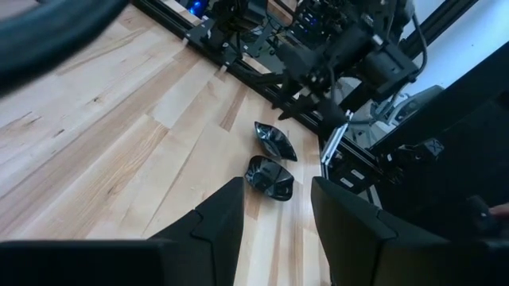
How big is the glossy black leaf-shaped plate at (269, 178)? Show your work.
Real span ≈ 8.7 cm
Edge pixels: (248, 165), (292, 190)
Apparent span = √((292 - 248)² + (190 - 165)²) = 51 px
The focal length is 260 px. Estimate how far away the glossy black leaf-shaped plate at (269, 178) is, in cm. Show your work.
Depth = focal length × real span / apparent span = 260 × 8.7 / 51 = 44.4 cm
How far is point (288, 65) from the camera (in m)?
0.42
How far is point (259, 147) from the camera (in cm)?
50.8
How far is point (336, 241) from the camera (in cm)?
8.3
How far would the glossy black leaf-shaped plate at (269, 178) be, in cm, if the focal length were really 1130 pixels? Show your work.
Depth = focal length × real span / apparent span = 1130 × 8.7 / 51 = 192.8 cm
